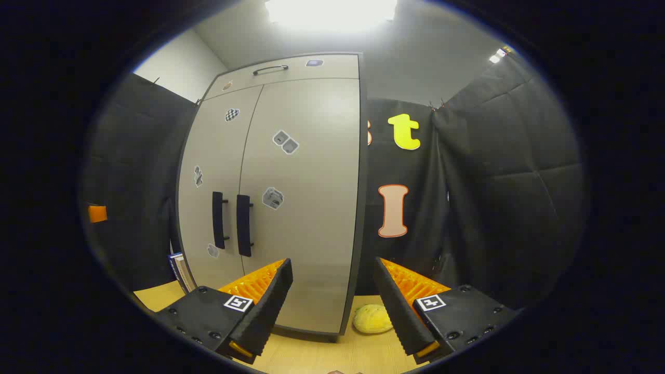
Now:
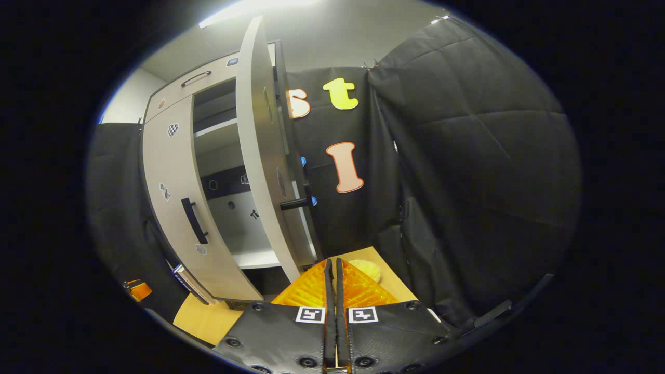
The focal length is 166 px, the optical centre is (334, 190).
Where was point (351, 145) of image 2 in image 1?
[405, 189]
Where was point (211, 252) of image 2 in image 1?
[223, 258]
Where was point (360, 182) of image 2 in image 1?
[404, 229]
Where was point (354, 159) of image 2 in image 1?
[404, 205]
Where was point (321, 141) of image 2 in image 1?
[374, 179]
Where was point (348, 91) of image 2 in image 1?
[411, 130]
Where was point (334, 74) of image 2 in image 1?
[400, 108]
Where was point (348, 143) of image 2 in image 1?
[402, 186]
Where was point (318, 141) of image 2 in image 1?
[373, 177]
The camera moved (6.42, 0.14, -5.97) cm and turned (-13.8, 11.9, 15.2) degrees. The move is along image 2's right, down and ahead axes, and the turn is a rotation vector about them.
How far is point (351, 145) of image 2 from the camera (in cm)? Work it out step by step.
Same point in image 1: (405, 189)
Lens distortion: too large to triangulate
Depth ~ 94.1 cm
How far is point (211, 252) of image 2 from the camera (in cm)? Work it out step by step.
Same point in image 1: (223, 258)
Lens distortion: too large to triangulate
Depth ~ 36.5 cm
